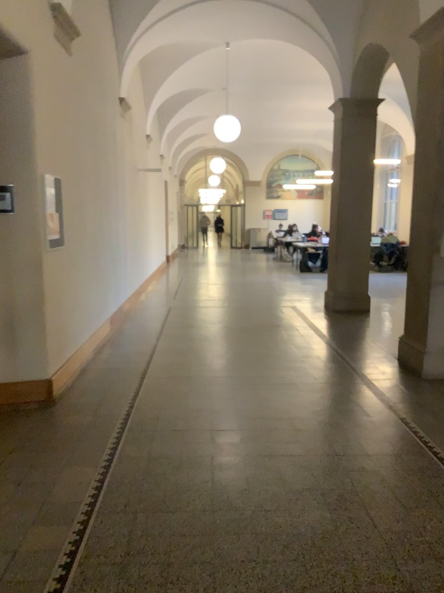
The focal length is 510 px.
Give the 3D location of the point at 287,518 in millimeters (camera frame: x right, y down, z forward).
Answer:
(331, 1119, 2578)

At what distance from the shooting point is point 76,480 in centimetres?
292

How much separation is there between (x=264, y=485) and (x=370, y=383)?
6.62 feet

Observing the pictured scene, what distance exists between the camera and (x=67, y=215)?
448 centimetres

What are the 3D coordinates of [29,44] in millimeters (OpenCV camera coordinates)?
(-1400, -1830, 3664)

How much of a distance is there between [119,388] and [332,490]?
2.24 metres

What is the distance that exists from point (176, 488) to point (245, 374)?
2.06 meters

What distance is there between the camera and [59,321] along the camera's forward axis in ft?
14.0

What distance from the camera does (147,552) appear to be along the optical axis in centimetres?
232

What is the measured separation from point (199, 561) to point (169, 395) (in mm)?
2068

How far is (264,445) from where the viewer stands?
339cm

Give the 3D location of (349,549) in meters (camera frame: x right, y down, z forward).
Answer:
(0.58, 1.16, 2.35)

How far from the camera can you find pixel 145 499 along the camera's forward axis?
2.74 meters

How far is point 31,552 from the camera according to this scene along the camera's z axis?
2.31 meters

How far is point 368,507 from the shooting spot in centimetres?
268

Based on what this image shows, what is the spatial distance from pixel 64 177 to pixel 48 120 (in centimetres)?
57

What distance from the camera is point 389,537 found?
2.43 metres

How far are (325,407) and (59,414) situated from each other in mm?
2056
